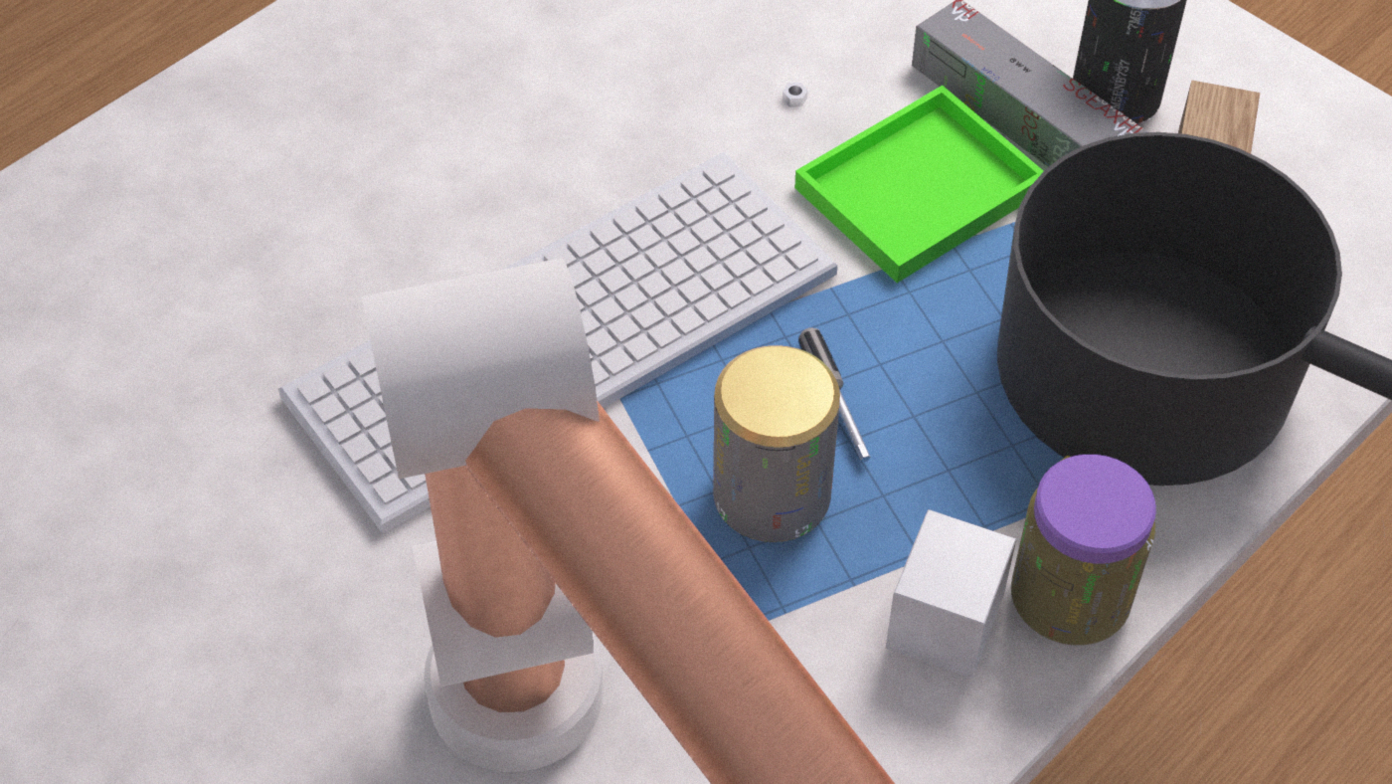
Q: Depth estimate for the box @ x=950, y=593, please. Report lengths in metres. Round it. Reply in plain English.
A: The depth at the box @ x=950, y=593 is 1.2 metres.
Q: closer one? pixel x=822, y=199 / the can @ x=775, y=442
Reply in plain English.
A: Between pixel x=822, y=199 and the can @ x=775, y=442, the one closer to the camera is the can @ x=775, y=442.
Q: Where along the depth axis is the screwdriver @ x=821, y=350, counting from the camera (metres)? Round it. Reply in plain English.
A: The camera is separated from the screwdriver @ x=821, y=350 by 1.4 metres.
